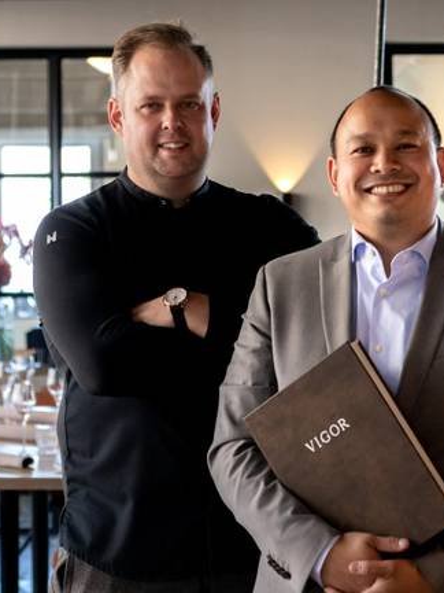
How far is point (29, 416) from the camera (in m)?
6.551
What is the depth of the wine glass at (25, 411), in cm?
577.7
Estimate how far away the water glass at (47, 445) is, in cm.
496.9
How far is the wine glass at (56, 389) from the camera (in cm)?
663.5
